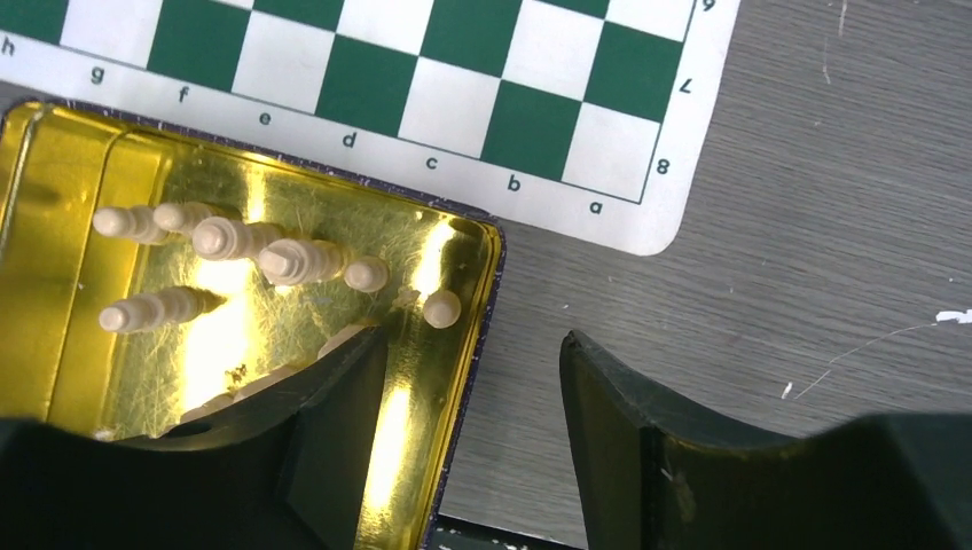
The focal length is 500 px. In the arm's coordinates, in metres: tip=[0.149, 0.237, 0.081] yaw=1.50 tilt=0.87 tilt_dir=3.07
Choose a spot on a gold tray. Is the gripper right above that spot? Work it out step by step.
Gold tray: at (92, 380)
Where the gripper would land: (471, 321)
Offset right in the picture ≈ -0.168 m
Offset up in the picture ≈ -0.026 m
Picture right, in the arm's axes = (cos(yaw), sin(yaw)) = (cos(1.50), sin(1.50)) = (0.071, 0.997)
Picture up, in the arm's axes = (-sin(yaw), cos(yaw)) = (-0.997, 0.071)
Move = offset right × picture right + offset up × picture up = -0.168 × (0.071, 0.997) + (-0.026) × (-0.997, 0.071) = (0.014, -0.169) m
Target = tip + move = (0.149, 0.237) + (0.014, -0.169) = (0.163, 0.068) m
Length of the move = √(0.014² + (-0.169)²) = 0.170 m
Lined up (within 0.02 m)? 0.170 ≥ 0.02, so no
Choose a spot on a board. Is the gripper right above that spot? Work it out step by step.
Board: at (520, 105)
Where the gripper would land: (471, 321)
Offset right in the picture ≈ 0.021 m
Offset up in the picture ≈ 0.095 m
Picture right, in the arm's axes = (cos(yaw), sin(yaw)) = (cos(1.50), sin(1.50)) = (0.071, 0.997)
Picture up, in the arm's axes = (-sin(yaw), cos(yaw)) = (-0.997, 0.071)
Move = offset right × picture right + offset up × picture up = 0.021 × (0.071, 0.997) + 0.095 × (-0.997, 0.071) = (-0.093, 0.028) m
Target = tip + move = (0.149, 0.237) + (-0.093, 0.028) = (0.056, 0.265) m
Length of the move = √((-0.093)² + 0.028²) = 0.097 m
Lined up (within 0.02 m)? 0.097 ≥ 0.02, so no
